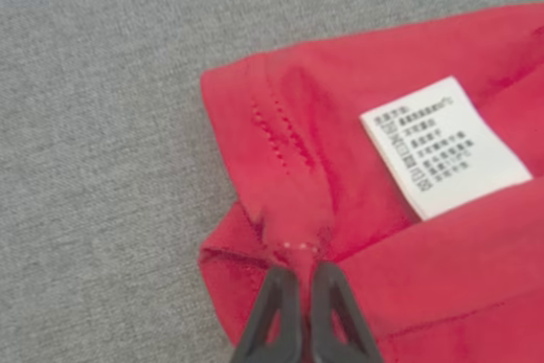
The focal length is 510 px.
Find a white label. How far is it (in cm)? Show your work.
Pixel: (449, 160)
Endpoints: (413, 93), (474, 198)
Size in the image = √((474 - 413)² + (198 - 93)²) = 121 px
Real size ≈ 3.0 cm
Distance = focal length · real size / size in the image = 510 · 3.0 / 121 = 12.6 cm
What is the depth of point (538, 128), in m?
0.137
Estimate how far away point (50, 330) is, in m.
0.131
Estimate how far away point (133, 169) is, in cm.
14.1
